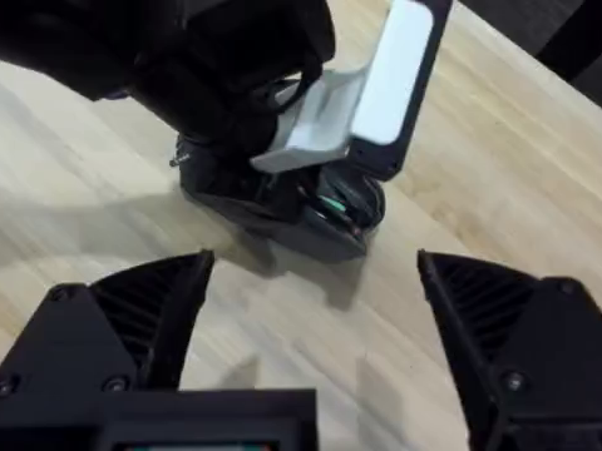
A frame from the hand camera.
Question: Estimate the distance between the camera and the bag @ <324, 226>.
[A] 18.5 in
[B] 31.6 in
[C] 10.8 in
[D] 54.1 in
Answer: [A] 18.5 in

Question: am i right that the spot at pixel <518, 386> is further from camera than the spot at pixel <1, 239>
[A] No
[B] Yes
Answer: [A] No

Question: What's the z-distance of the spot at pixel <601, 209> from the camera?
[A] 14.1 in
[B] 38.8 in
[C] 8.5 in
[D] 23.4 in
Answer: [D] 23.4 in

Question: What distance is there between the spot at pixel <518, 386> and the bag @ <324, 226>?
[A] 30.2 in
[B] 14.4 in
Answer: [B] 14.4 in

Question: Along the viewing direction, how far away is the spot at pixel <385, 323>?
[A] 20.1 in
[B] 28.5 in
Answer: [A] 20.1 in

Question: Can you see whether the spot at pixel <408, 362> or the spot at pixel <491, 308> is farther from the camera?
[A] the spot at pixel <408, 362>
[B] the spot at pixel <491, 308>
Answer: [A] the spot at pixel <408, 362>

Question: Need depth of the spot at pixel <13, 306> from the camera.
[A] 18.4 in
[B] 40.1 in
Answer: [A] 18.4 in

